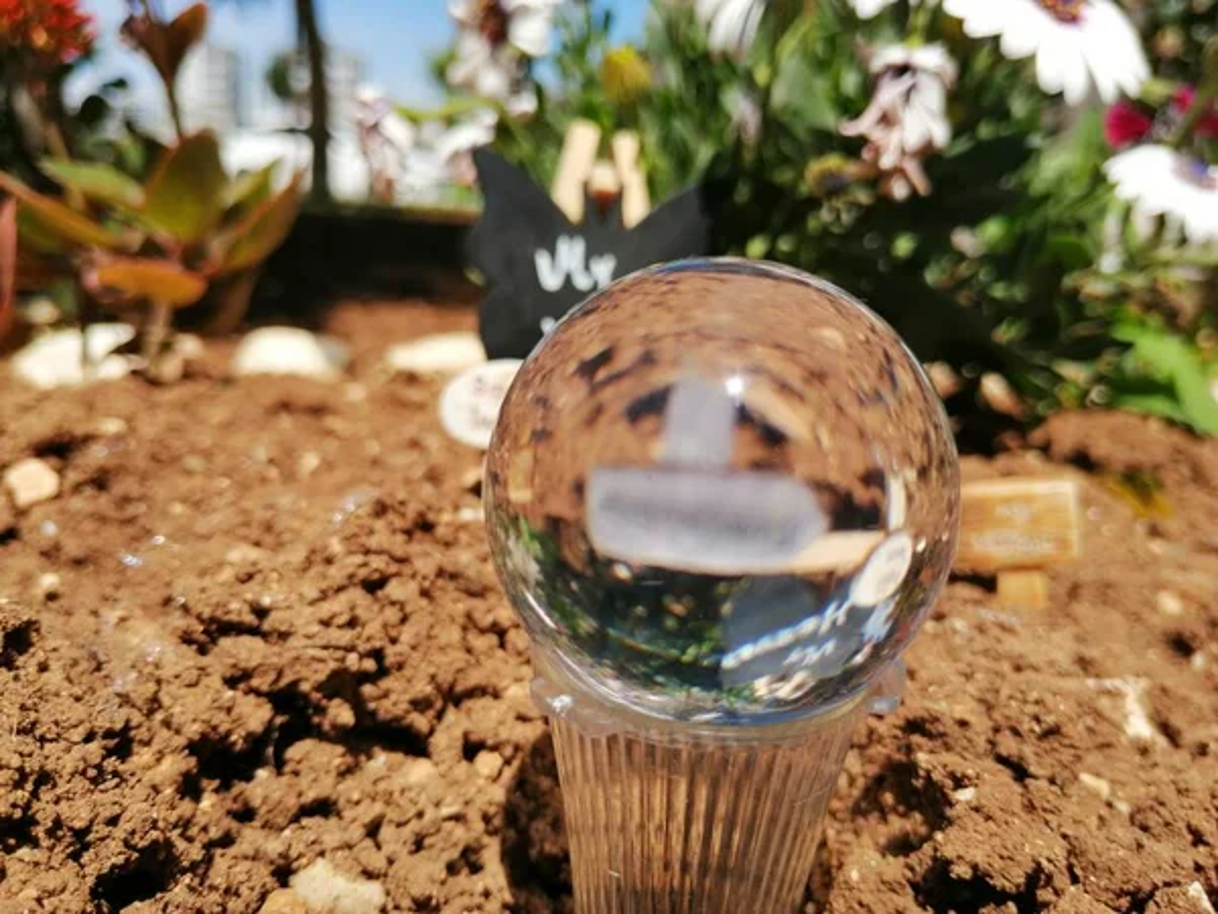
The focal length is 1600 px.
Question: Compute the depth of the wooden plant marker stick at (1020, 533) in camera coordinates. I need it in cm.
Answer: 49.7

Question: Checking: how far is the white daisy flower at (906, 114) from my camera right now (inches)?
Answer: 20.4

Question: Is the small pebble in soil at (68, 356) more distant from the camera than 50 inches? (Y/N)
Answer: N

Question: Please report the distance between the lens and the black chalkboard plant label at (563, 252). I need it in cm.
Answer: 52.7

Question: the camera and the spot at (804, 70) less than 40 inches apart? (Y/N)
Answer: Y

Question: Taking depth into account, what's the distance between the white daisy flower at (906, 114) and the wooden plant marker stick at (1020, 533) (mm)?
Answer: 140

